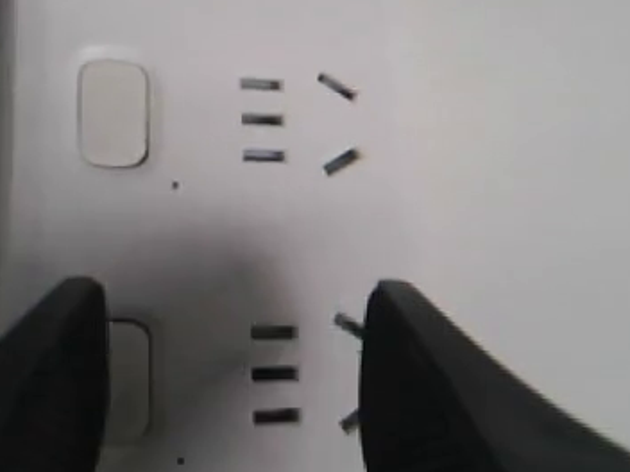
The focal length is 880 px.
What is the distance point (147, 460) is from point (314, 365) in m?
0.031

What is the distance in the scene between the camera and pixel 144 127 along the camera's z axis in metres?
0.142

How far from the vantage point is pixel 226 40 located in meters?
0.150

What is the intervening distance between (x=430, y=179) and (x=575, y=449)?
121 millimetres

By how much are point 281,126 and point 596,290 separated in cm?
9.6

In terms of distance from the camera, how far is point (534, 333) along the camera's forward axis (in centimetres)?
20.4

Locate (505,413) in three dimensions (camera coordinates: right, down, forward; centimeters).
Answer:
(1.7, 1.6, 8.7)

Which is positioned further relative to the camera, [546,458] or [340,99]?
[340,99]

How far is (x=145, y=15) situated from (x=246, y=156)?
0.029 metres

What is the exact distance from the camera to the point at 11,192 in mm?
134

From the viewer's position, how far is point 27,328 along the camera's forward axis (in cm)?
9.7

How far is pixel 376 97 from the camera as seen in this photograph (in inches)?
6.32

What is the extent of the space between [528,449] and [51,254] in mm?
82

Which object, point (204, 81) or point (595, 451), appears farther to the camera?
point (204, 81)

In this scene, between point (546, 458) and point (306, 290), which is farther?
point (306, 290)

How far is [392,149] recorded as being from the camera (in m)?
0.161

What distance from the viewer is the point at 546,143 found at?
0.212 metres

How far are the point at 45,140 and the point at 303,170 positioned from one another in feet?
0.145

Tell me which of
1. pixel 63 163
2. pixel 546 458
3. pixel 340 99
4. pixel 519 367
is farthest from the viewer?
pixel 519 367

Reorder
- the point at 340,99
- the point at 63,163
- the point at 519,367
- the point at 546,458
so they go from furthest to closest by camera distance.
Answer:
the point at 519,367, the point at 340,99, the point at 63,163, the point at 546,458

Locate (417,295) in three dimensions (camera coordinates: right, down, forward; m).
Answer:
(0.013, 0.007, 0.116)

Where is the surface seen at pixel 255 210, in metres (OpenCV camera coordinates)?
(-0.010, -0.004, 0.148)

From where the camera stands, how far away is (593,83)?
220 mm
